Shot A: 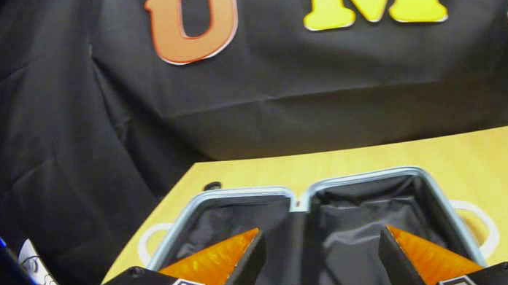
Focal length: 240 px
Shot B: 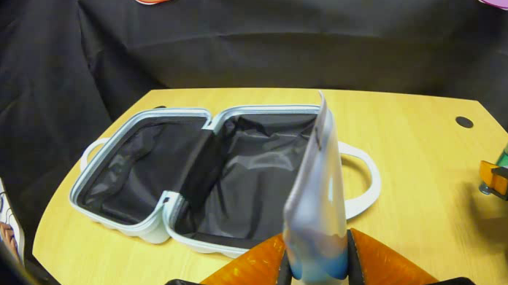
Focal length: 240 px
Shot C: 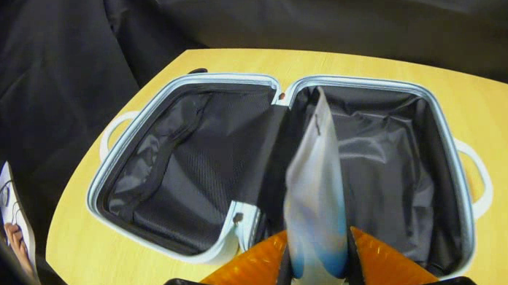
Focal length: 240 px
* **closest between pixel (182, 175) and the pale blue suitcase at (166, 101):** Pixel (182, 175).
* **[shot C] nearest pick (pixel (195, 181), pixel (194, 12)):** Pixel (195, 181).
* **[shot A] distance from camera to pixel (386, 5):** 35.8 centimeters.
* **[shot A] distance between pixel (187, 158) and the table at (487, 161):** 83.4 centimeters.
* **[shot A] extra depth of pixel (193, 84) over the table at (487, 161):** 27.6 centimeters.
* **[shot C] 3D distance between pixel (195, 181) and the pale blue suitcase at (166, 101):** 18.5 centimeters.
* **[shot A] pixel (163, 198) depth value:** 80.1 centimeters.
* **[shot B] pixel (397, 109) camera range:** 49.1 centimeters.
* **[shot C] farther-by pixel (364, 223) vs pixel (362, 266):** 14.0 centimeters.
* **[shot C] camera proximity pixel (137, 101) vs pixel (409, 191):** Pixel (409, 191).
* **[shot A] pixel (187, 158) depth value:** 72.9 centimeters.
